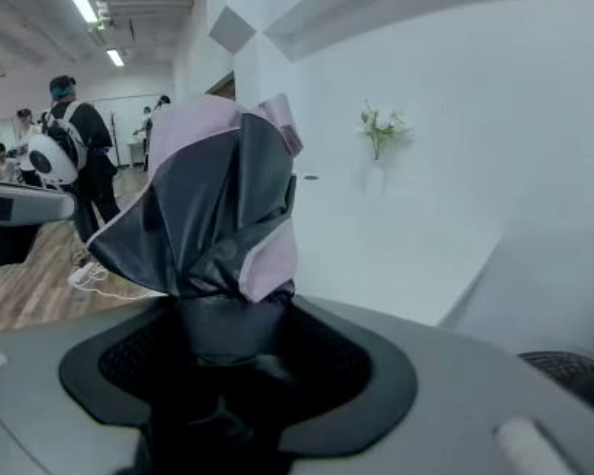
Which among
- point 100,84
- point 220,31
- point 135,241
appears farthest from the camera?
point 100,84

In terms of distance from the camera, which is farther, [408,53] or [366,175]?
[366,175]

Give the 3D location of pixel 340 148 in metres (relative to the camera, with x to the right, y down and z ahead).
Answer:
(0.192, -0.356, 0.877)

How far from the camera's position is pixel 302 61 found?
86.3 cm

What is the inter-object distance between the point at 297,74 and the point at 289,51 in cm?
14.4

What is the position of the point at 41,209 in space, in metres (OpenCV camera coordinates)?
(-0.204, -0.010, 0.101)

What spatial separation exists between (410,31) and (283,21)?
0.57 m

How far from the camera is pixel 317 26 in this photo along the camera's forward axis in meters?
0.70

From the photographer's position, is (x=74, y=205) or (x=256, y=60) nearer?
(x=74, y=205)

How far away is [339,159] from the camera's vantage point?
2.951 feet

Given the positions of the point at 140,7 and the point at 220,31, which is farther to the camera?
the point at 140,7

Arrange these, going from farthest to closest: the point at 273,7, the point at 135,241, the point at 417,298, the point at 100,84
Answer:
1. the point at 100,84
2. the point at 273,7
3. the point at 417,298
4. the point at 135,241

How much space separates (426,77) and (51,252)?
2.91 metres

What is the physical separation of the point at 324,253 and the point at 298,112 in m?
0.87

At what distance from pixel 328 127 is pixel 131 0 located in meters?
3.35

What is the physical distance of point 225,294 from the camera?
0.10m

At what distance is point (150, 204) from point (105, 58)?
6347mm

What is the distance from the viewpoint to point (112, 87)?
10.063 feet

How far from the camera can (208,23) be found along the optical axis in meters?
0.86

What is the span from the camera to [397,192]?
2.401ft

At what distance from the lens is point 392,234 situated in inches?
20.93

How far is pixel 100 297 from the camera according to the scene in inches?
43.00

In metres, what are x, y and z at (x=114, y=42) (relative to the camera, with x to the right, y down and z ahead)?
(-3.309, -3.669, 2.124)
